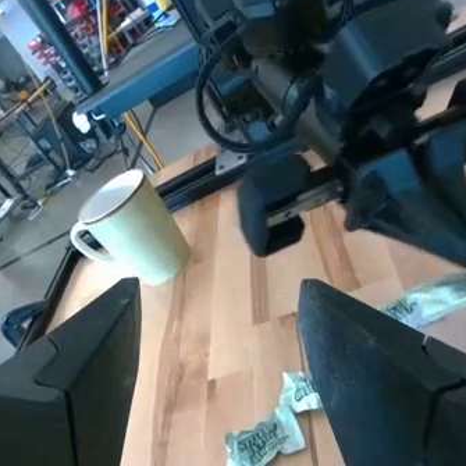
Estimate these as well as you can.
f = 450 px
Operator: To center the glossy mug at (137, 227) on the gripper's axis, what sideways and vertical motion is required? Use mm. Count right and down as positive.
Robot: -60, 124
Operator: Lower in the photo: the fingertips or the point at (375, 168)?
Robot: the fingertips
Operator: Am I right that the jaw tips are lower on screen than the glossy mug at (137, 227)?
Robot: yes
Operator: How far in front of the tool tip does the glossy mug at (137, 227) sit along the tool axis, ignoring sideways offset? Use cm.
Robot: 37.4
